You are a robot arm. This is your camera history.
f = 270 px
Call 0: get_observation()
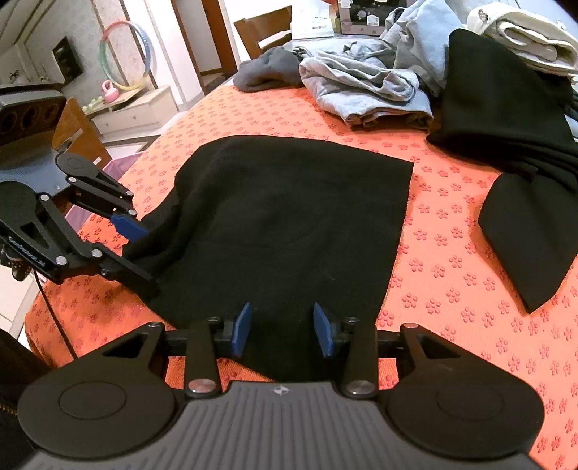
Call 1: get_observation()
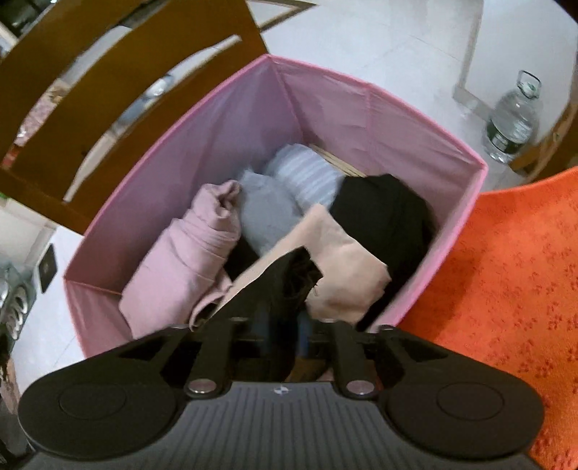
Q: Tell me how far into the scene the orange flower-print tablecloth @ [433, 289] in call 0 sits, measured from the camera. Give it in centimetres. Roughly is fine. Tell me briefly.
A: Somewhere near 16 cm.
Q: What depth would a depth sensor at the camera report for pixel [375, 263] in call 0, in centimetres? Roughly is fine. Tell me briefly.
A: 18 cm from the camera.
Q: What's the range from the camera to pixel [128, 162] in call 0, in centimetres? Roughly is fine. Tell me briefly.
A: It's roughly 64 cm from the lens.
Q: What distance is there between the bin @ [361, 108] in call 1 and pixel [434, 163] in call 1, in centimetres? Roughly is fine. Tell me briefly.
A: Roughly 10 cm.
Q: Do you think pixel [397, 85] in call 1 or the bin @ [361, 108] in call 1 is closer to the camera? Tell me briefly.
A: That would be the bin @ [361, 108] in call 1.
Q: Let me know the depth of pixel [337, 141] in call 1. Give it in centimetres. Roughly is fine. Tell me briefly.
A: Maybe 33 cm.
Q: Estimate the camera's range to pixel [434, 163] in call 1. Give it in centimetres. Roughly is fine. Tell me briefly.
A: Pixel [434, 163] in call 1 sits about 22 cm away.
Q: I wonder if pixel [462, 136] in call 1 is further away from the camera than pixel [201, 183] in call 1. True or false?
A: True.
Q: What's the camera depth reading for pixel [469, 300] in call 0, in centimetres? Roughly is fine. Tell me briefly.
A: It's about 15 cm away.
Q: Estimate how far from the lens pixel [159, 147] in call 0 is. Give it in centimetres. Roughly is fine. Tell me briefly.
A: Pixel [159, 147] in call 0 sits about 36 cm away.
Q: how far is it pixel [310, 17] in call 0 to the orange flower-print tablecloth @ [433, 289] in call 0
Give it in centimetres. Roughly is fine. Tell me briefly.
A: Approximately 93 cm.
